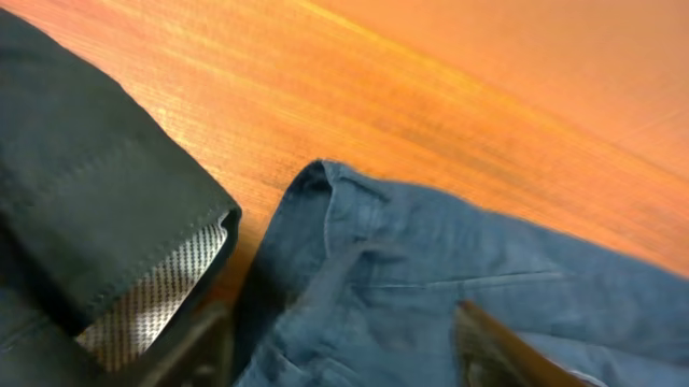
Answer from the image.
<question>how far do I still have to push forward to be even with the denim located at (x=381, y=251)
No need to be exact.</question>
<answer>12 cm.</answer>
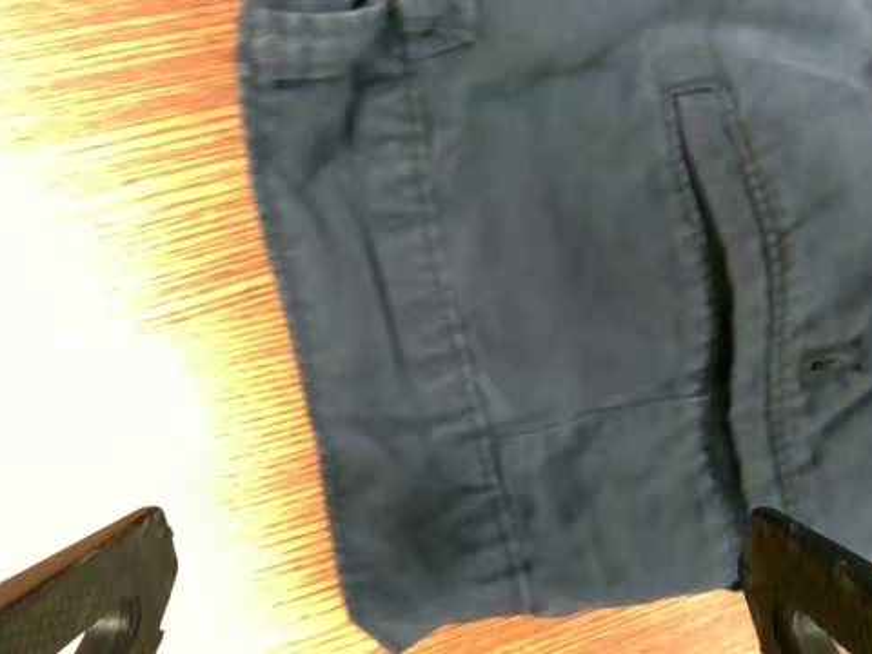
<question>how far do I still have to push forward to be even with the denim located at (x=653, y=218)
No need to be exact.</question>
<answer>10 cm.</answer>
